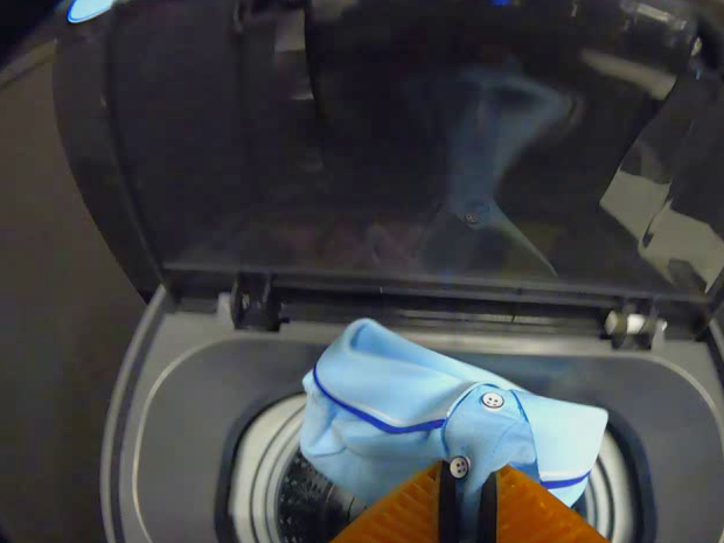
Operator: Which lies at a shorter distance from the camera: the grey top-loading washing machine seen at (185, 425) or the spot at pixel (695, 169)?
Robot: the spot at pixel (695, 169)
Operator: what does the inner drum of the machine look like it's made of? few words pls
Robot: Perforated metal, probably steel
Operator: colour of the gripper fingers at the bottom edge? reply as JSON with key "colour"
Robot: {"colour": "orange"}
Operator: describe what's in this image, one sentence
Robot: An orange gripper holds a light blue buttoned garment with dark blue trim over the open drum of a grey top-loading washing machine, with its dark glossy lid raised behind.
